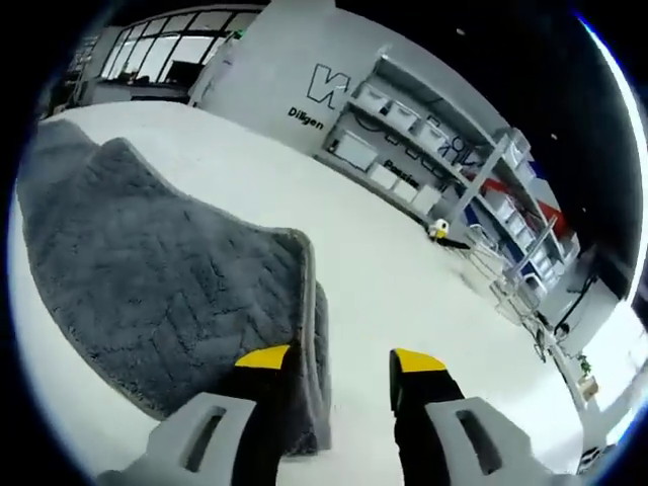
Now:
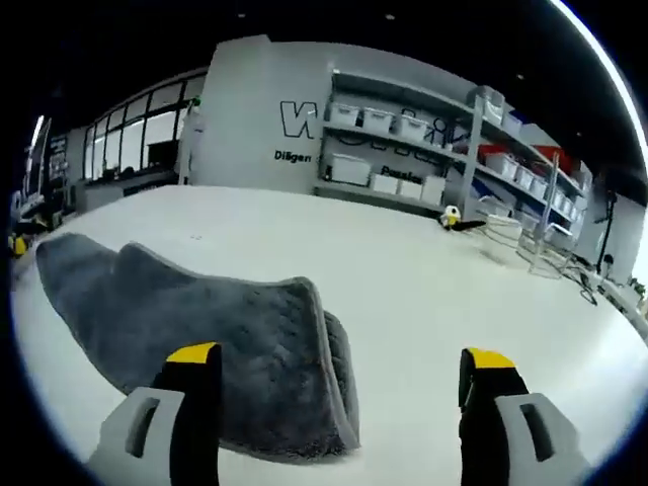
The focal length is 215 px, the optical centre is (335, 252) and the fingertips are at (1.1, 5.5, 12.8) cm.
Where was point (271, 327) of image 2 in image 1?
[250, 279]
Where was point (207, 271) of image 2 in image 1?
[190, 193]
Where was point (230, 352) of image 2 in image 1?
[193, 300]
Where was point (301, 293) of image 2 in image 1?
[293, 249]
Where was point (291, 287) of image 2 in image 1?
[283, 237]
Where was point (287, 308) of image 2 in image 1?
[273, 261]
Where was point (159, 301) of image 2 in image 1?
[127, 210]
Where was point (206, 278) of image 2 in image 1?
[187, 199]
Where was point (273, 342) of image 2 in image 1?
[250, 299]
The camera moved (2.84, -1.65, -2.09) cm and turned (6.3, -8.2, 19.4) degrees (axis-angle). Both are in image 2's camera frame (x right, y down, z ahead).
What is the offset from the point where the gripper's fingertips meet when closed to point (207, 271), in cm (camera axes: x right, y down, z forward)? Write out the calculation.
Match in image 1: (190, 193)
Lens distortion: too large to triangulate
Depth by eye ≈ 25.9 cm
Right of the camera ≈ -17.9 cm
Down from the camera ≈ 2.7 cm
Offset = (right, down, depth) - fingertips = (-17.9, 2.7, 25.9) - (1.1, 5.5, 12.8) = (-19.0, -2.8, 13.1) cm
Between the fingers? no
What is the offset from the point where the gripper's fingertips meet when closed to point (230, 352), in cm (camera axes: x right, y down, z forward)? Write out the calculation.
Match in image 1: (193, 300)
Lens distortion: too large to triangulate
Depth by eye ≈ 14.3 cm
Right of the camera ≈ -8.4 cm
Down from the camera ≈ 8.0 cm
Offset = (right, down, depth) - fingertips = (-8.4, 8.0, 14.3) - (1.1, 5.5, 12.8) = (-9.5, 2.5, 1.5) cm
Between the fingers? no
